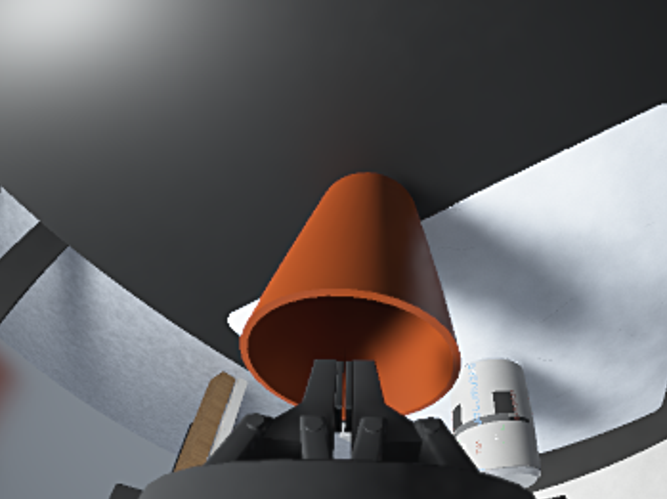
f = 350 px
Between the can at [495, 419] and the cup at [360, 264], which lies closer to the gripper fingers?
The cup.
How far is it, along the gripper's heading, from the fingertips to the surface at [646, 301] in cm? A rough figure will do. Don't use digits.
Eleven centimetres.
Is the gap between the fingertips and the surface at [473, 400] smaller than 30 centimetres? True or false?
True.
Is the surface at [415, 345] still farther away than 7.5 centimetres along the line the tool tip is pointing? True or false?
False.
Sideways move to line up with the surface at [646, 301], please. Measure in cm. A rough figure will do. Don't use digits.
Right twenty-seven centimetres.
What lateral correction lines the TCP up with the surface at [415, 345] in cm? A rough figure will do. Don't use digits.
Right three centimetres.
